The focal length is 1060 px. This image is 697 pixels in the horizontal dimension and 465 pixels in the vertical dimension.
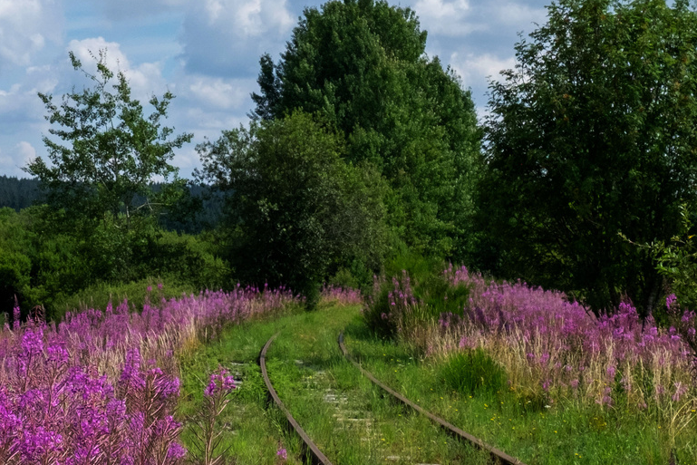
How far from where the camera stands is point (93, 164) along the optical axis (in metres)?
36.6

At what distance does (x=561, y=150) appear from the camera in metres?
18.5

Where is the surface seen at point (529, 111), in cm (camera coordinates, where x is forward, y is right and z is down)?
(1895, 315, -213)

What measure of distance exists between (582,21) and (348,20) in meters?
35.8

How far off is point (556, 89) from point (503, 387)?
765cm

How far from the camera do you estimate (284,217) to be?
3744 centimetres

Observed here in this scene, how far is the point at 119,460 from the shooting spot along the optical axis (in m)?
4.47

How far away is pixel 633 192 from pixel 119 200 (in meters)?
22.6

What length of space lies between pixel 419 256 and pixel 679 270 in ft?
44.2

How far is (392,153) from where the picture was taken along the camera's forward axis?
166 ft

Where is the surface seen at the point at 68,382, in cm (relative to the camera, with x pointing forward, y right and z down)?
(560, -151, 81)

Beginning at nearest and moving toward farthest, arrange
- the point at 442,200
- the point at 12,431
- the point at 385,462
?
the point at 12,431 → the point at 385,462 → the point at 442,200

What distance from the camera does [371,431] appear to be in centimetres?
1035

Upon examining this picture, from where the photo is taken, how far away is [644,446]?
367 inches

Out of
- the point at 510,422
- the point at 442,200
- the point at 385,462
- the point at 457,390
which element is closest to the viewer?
the point at 385,462

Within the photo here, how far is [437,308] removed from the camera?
1846cm

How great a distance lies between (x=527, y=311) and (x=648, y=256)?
3556mm

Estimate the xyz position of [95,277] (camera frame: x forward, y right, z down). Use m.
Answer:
(38.28, -9.32, 1.68)

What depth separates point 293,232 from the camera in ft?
123

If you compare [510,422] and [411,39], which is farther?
[411,39]

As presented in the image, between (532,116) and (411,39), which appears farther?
(411,39)

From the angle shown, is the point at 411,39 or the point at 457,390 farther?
the point at 411,39

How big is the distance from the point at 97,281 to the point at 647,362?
1102 inches
